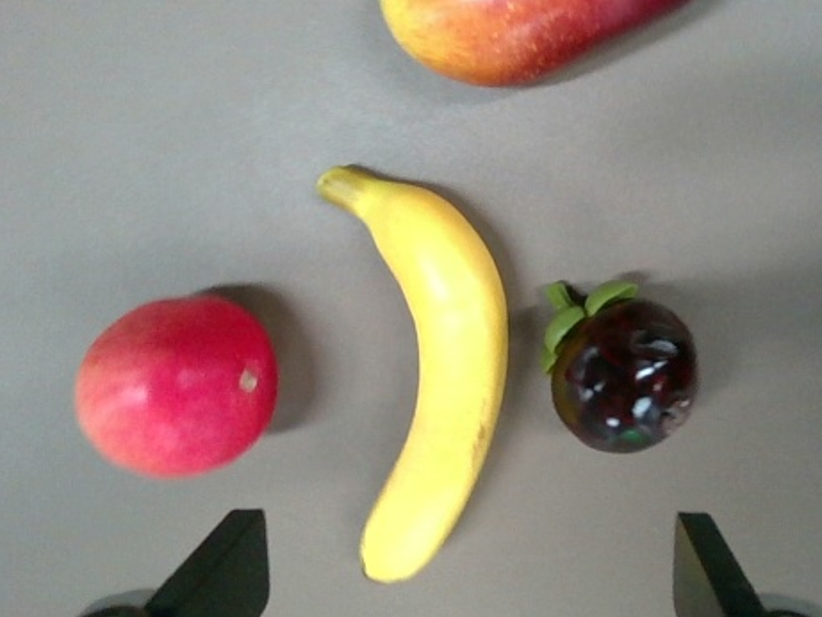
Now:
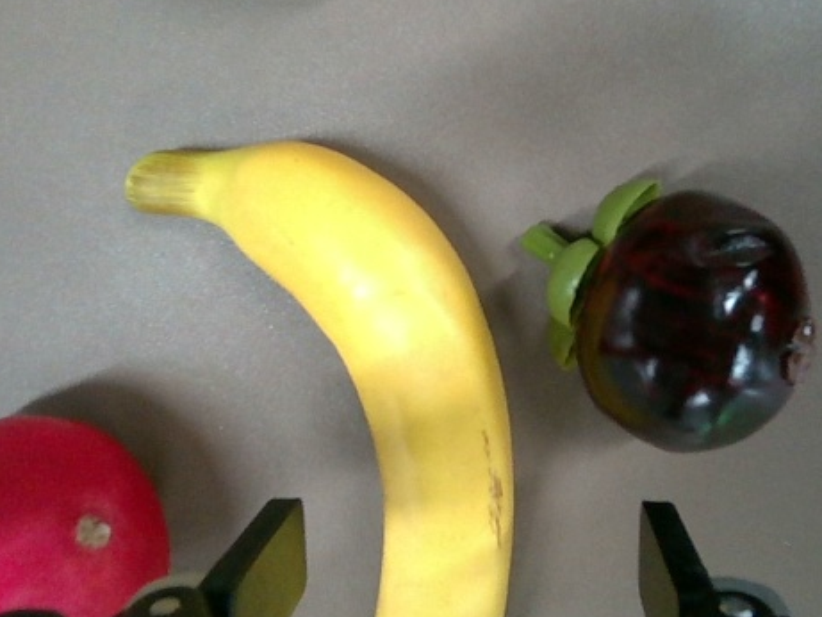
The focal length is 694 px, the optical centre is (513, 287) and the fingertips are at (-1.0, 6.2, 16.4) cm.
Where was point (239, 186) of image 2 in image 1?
[387, 210]
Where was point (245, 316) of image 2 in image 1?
[361, 277]
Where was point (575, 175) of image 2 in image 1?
[592, 259]
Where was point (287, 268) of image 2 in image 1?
[401, 267]
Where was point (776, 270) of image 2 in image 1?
[676, 365]
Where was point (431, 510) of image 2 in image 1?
[439, 434]
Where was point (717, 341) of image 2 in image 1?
[628, 394]
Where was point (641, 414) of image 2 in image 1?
[575, 419]
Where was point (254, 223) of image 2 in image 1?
[389, 235]
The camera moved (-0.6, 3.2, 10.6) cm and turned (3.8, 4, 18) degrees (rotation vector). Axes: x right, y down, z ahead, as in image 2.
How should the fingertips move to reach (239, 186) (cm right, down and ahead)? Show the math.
In image 1: (387, 210)
Lens distortion: small
Without the rotation = (387, 210) rotated by (-3.8, -4, -18) degrees = (327, 306)
Disparity in y = 306 - 186 = 120 px
Pixels from centre = 306 - 287 = 19 px
Depth = (focal length × move down - pixels from centre × move ahead) / disparity = (694 × 3.2 - 19 × 10.6) / 120 = (2220.8 - 201.4) / 120 = 2019.4 / 120 = 16.8 cm
Right of the camera = (x - centre x) × depth / focal length = (239 - 513) × 16.8 / 694 = -6.6 cm
Down from the camera = (y - centre y) × depth / focal length = (186 - 287) × 16.8 / 694 = -2.4 cm
From the fingertips = (right, down, depth) - fingertips = (-6.6, -2.4, 16.8) - (-1.0, 6.2, 16.4) = (-5.6, -8.6, 0.4) cm
Between the fingers? no
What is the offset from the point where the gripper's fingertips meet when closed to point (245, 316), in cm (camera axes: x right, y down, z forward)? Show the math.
In image 1: (361, 277)
Lens distortion: small
Without the rotation = (361, 277) rotated by (-3.8, -4, -18) degrees = (321, 379)
Disparity in x = 321 - 245 = 76 px
Pixels from centre = 321 - 513 = -192 px
Depth = (focal length × move right - pixels from centre × move ahead) / disparity = (694 × (-0.6) - (-192) × 10.6) / 76 = (-416.4 - (-2035.2)) / 76 = 1618.8 / 76 = 21.3 cm
Right of the camera = (x - centre x) × depth / focal length = (245 - 513) × 21.3 / 694 = -8.2 cm
Down from the camera = (y - centre y) × depth / focal length = (316 - 287) × 21.3 / 694 = 0.9 cm
From the fingertips = (right, down, depth) - fingertips = (-8.2, 0.9, 21.3) - (-1.0, 6.2, 16.4) = (-7.2, -5.3, 4.9) cm
Between the fingers? no
